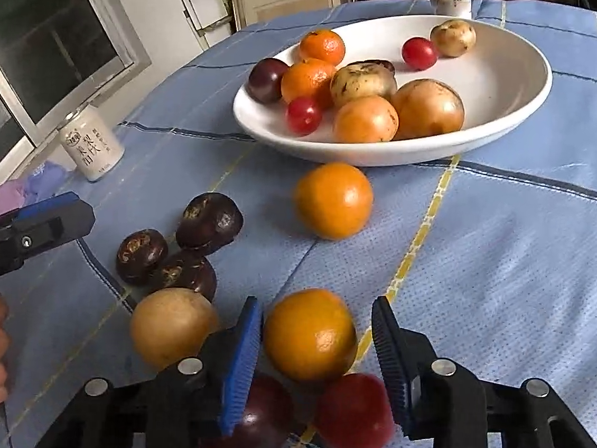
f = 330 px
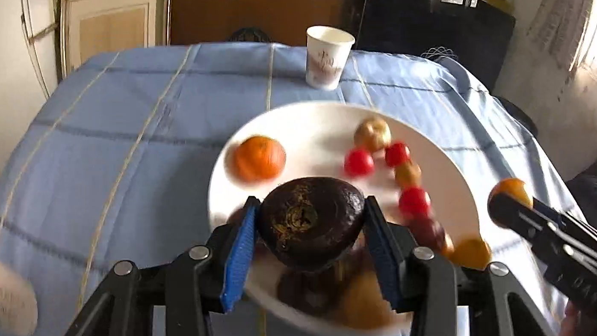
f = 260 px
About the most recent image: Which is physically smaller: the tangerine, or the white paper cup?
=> the tangerine
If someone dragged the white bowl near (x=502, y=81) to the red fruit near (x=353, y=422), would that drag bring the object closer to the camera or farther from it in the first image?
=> closer
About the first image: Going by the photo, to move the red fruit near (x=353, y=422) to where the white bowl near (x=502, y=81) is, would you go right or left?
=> right
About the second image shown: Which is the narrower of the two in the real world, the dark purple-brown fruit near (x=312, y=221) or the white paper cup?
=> the dark purple-brown fruit
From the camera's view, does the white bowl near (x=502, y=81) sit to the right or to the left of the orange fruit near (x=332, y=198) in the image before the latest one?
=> right
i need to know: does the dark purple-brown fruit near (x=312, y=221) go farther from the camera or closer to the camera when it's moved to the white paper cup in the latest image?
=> farther
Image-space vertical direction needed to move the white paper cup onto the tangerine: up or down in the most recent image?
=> down
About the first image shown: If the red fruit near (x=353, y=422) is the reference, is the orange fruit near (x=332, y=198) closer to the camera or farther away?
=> farther
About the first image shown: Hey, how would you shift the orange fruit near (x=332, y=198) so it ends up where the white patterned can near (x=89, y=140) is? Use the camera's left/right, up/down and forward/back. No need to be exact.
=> 28 cm left, then 9 cm up, then 16 cm forward
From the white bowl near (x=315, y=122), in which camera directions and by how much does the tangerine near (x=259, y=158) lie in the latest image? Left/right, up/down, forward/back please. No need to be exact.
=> 5 cm left, then 4 cm down, then 8 cm back
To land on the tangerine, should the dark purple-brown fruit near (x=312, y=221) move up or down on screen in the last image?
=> up
